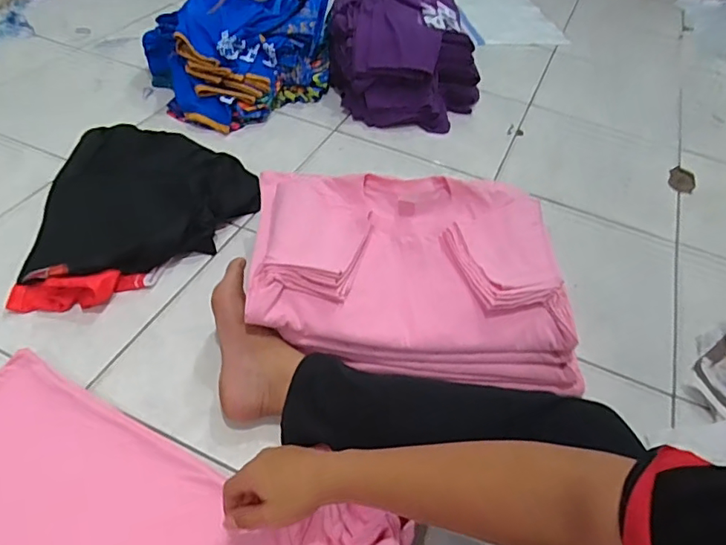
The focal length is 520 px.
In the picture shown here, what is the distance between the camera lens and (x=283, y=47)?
1.296 metres

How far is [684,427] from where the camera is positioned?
2.609ft

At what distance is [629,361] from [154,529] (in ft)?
2.642

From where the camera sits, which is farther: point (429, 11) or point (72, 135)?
point (429, 11)

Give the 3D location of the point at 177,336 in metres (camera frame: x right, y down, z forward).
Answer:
(-0.289, 0.100, 0.810)

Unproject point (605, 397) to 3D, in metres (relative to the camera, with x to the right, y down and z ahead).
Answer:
(0.384, 0.197, 0.814)

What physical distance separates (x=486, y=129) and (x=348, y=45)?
41.2cm

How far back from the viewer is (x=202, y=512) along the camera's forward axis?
64.1 centimetres

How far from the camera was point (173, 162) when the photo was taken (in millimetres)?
1064

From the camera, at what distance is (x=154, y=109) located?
4.260 feet

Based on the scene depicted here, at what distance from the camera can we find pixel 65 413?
698mm

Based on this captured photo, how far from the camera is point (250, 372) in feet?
2.332

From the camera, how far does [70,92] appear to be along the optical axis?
130.5 centimetres

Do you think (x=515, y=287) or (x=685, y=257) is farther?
(x=685, y=257)

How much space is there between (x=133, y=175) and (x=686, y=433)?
41.94 inches

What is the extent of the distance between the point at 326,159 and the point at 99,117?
1.821 ft

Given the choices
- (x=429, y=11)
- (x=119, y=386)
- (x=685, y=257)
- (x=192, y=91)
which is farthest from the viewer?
(x=429, y=11)

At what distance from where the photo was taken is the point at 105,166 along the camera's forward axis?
103.3 centimetres

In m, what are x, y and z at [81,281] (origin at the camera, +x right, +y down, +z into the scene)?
(-0.451, 0.014, 0.834)

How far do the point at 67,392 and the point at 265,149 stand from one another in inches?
27.20

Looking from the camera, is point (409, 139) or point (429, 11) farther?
point (429, 11)

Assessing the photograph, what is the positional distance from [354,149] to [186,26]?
50.5 cm

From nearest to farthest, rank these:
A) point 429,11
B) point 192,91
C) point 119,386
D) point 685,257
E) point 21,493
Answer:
point 21,493 < point 119,386 < point 685,257 < point 192,91 < point 429,11
